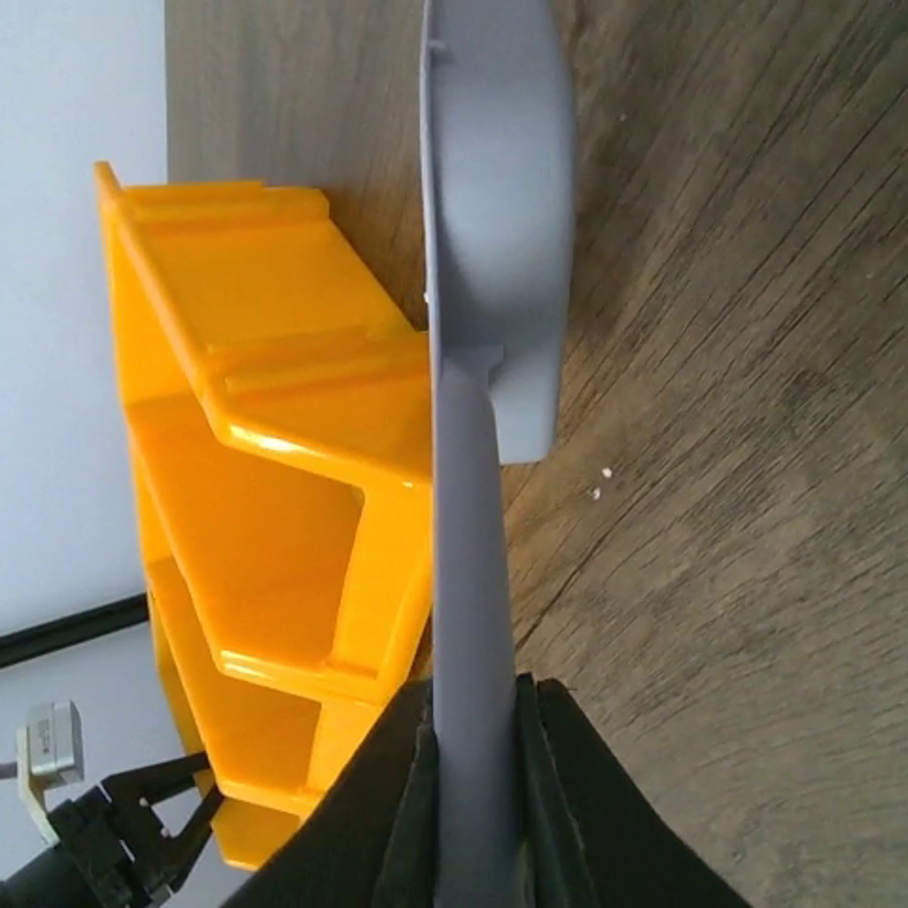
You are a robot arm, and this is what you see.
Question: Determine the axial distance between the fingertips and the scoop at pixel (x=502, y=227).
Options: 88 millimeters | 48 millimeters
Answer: 48 millimeters

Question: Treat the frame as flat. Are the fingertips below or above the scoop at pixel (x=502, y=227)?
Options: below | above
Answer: below

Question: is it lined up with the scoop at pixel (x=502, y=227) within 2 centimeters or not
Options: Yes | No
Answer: No

